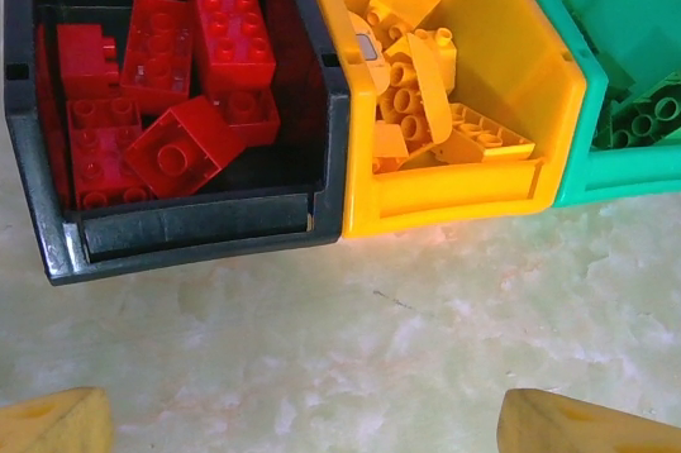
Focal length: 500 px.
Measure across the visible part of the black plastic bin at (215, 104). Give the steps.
Real size ~ 11.9 cm
Edge pixels: (5, 104), (348, 104)
Size in pixels = 348 - 5 = 343 px
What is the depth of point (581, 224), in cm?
30.0
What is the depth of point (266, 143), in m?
0.26
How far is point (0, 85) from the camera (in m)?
0.25
